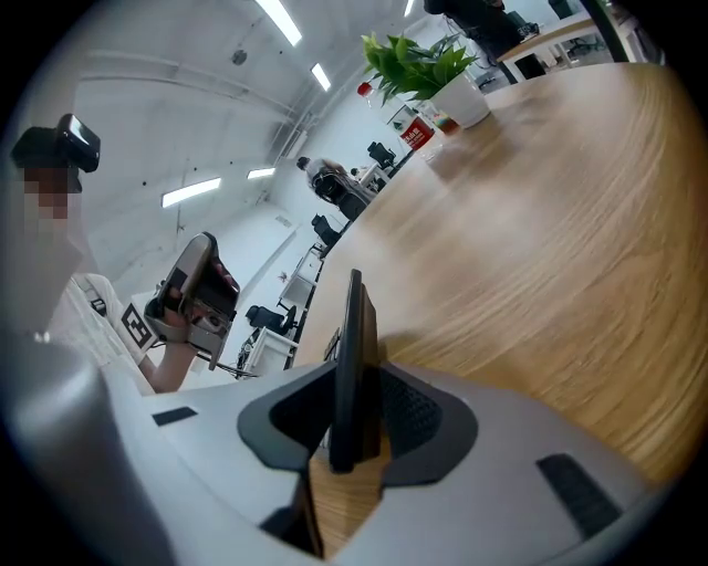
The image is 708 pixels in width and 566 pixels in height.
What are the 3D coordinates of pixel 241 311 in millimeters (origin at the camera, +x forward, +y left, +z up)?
(3015, 2401, -643)

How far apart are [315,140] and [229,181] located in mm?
2917

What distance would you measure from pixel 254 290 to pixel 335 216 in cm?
380.0

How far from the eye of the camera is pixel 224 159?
2558 mm

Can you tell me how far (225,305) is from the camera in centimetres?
21.3

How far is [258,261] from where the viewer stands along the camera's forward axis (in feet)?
12.822

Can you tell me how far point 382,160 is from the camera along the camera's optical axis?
175.07 inches

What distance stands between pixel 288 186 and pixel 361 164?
262.4 cm

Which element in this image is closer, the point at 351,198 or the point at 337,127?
the point at 351,198

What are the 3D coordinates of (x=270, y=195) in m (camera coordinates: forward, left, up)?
(5.378, 3.237, 3.151)

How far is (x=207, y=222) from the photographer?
324.6 cm

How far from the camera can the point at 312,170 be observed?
1.780 m

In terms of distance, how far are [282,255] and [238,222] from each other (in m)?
1.685

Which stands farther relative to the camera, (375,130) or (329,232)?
(375,130)

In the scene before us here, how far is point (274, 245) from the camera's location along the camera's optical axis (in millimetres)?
4568

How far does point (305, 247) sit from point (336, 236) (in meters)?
2.208

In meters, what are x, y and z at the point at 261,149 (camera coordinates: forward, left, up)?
(3.492, 2.628, 3.562)

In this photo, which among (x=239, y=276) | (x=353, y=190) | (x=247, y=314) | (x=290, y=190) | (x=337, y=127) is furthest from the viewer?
(x=290, y=190)

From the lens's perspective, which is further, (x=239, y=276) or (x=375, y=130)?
(x=375, y=130)

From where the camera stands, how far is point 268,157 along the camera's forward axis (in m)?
4.007

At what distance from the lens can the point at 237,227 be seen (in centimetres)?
401.1

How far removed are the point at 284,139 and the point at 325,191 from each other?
12.712 feet

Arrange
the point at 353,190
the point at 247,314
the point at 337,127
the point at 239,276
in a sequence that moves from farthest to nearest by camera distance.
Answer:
the point at 337,127 → the point at 239,276 → the point at 247,314 → the point at 353,190
